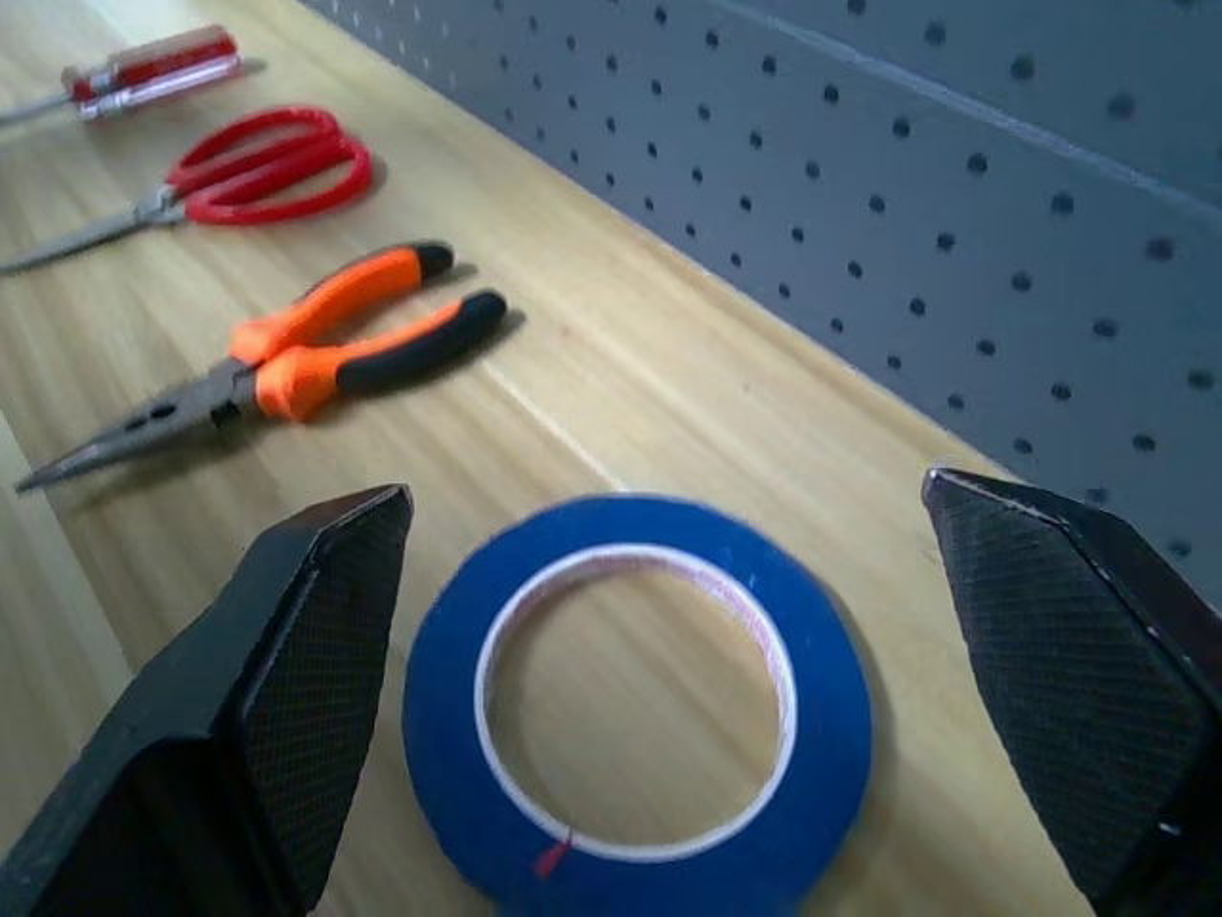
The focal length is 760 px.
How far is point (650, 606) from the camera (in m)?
0.219
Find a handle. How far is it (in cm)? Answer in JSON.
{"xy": [302, 377], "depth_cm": 24.8}
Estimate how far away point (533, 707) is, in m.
0.201
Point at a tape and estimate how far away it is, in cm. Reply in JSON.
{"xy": [757, 864], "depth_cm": 16.7}
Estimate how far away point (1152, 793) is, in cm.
6.1
